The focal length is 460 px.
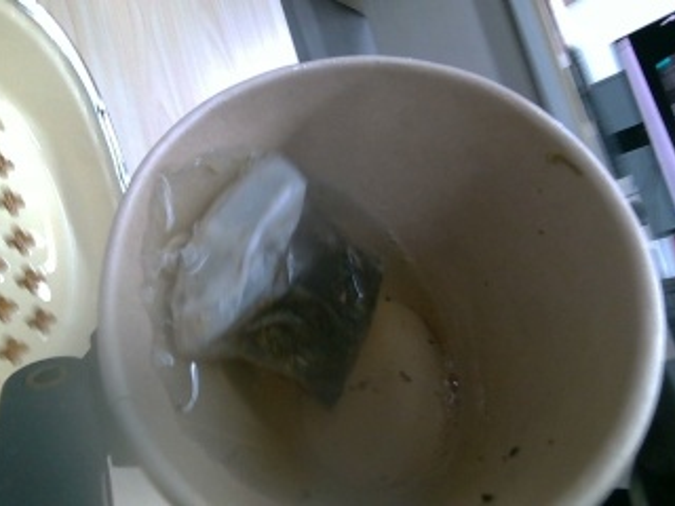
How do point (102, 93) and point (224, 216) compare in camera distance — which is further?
point (102, 93)

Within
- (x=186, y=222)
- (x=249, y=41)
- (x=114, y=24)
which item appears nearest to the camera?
(x=186, y=222)

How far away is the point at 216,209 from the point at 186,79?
0.289m

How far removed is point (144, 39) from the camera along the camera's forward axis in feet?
1.037

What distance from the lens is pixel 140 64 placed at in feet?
1.011

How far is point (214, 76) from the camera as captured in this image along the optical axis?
36.2 centimetres

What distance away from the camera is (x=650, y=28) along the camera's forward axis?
51.95 inches

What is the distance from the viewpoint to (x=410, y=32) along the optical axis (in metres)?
1.590

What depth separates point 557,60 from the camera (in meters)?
1.406

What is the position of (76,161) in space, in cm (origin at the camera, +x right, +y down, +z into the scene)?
(-8.2, -2.9, 13.8)

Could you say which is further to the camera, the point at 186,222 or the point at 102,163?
the point at 102,163

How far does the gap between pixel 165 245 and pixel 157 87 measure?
270mm

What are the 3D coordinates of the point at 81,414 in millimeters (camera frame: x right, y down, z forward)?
(-34, 21, 58)

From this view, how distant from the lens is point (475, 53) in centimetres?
148.7

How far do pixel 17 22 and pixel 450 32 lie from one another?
160.8cm

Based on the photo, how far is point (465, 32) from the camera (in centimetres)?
149.6

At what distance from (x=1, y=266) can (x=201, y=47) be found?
28.9 cm
